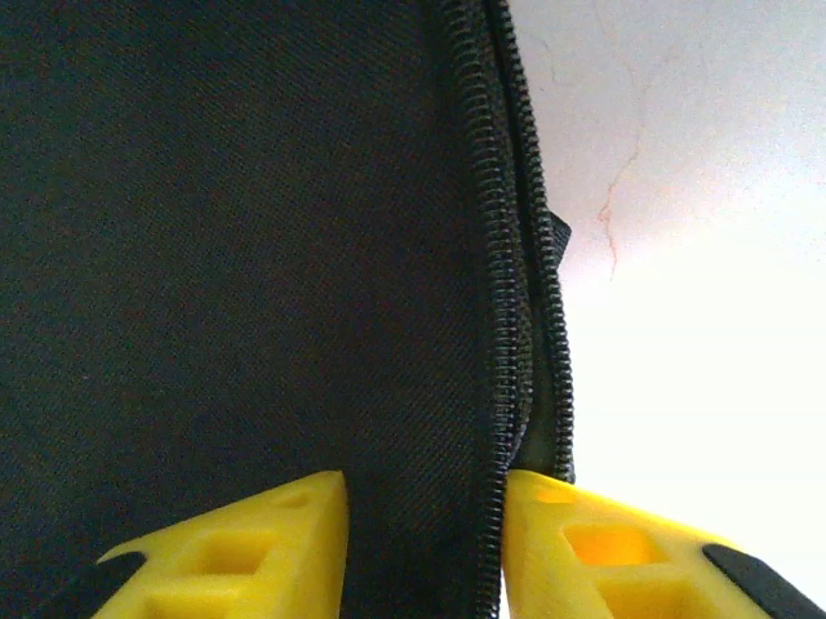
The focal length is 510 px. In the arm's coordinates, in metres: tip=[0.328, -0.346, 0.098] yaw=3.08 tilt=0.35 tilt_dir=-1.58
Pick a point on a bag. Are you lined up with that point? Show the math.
Bag: pixel (282, 241)
Spot straight below the gripper: (423, 469)
Offset right in the image ≈ -0.039 m
Offset up in the image ≈ 0.050 m
Image right, in the arm's axes = (cos(yaw), sin(yaw)) = (cos(3.08), sin(3.08)) = (-0.998, 0.062)
Image up, in the arm's axes = (-sin(yaw), cos(yaw)) = (-0.062, -0.998)
Move = offset right × image right + offset up × image up = -0.039 × (-0.998, 0.062) + 0.050 × (-0.062, -0.998) = (0.036, -0.052) m
Goal = tip + move = (0.328, -0.346) + (0.036, -0.052) = (0.364, -0.398) m
Distance to move = √(0.036² + (-0.052)²) = 0.063 m
Lined up (within 0.02 m)? 0.063 ≥ 0.02, so no
